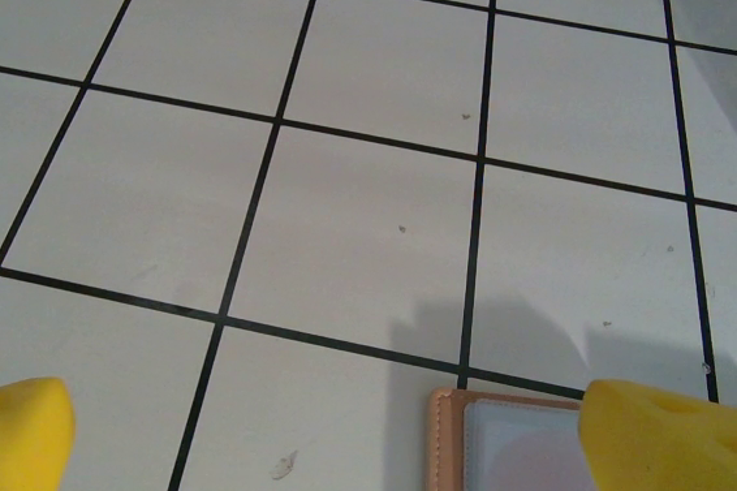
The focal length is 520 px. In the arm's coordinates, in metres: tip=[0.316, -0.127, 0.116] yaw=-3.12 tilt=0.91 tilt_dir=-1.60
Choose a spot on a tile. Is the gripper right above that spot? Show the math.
Tile: pixel (356, 257)
Where the gripper would land: (304, 436)
Error right in the picture ≈ 0.022 m
Error up in the picture ≈ 0.073 m
Picture right, in the arm's axes = (cos(yaw), sin(yaw)) = (cos(-3.12), sin(-3.12)) = (-1.000, -0.022)
Picture up, in the arm's axes = (-sin(yaw), cos(yaw)) = (0.022, -1.000)
Move = error right × picture right + error up × picture up = 0.022 × (-1.000, -0.022) + 0.073 × (0.022, -1.000) = (-0.020, -0.073) m
Target = tip + move = (0.316, -0.127) + (-0.020, -0.073) = (0.296, -0.200) m
Distance to move = √((-0.020)² + (-0.073)²) = 0.076 m
Lined up (within 0.02 m)? 0.076 ≥ 0.02, so no
